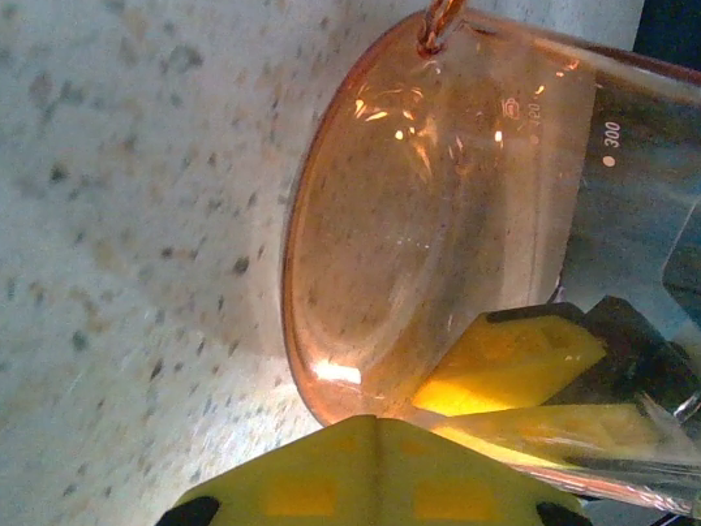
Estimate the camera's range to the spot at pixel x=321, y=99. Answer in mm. That's 101 millimeters.
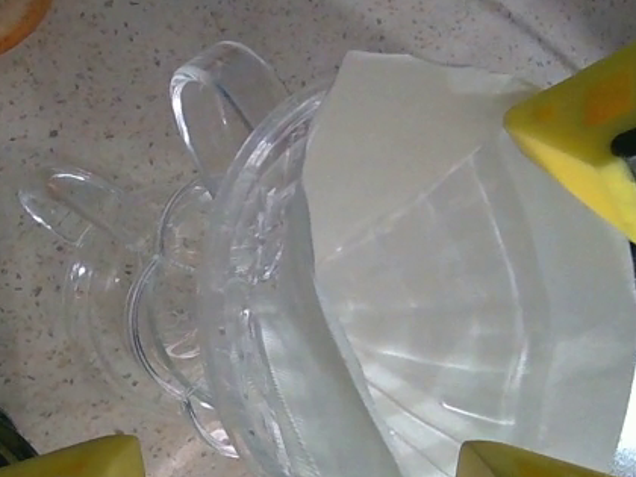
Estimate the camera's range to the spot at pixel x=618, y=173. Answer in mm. That's 104 millimeters.
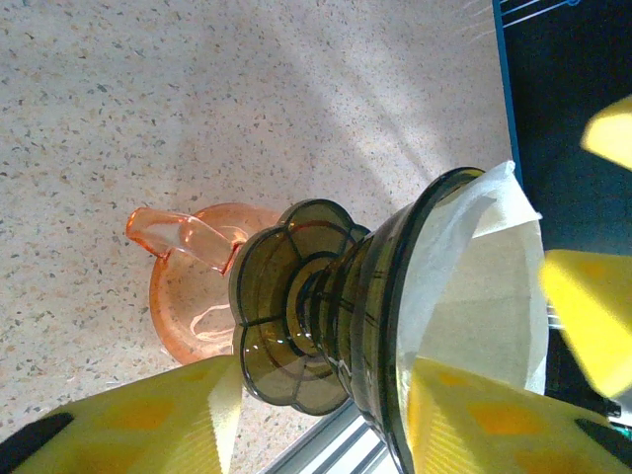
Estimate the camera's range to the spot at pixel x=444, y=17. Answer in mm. That's 462 millimeters.
